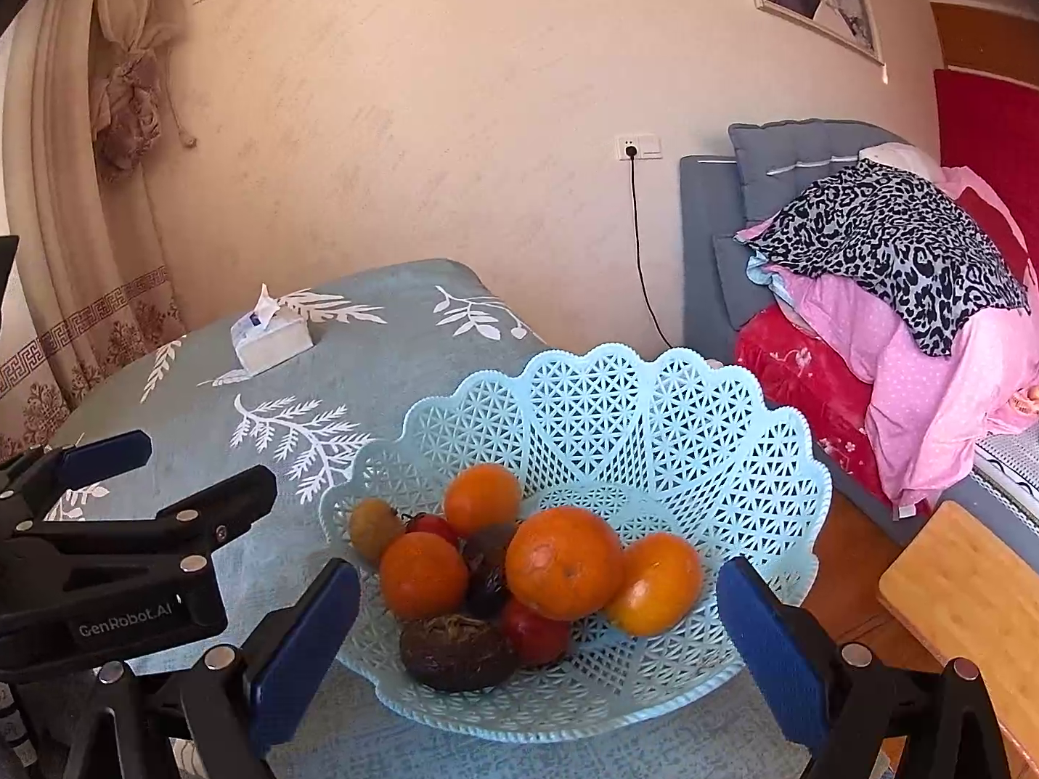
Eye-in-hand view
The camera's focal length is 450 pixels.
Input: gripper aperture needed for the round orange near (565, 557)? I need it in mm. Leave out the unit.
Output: 38
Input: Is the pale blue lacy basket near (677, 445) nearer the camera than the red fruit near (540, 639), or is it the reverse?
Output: red fruit
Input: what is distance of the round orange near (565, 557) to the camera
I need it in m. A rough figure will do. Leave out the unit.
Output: 0.13
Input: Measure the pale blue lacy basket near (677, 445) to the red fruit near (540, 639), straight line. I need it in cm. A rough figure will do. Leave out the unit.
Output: 13
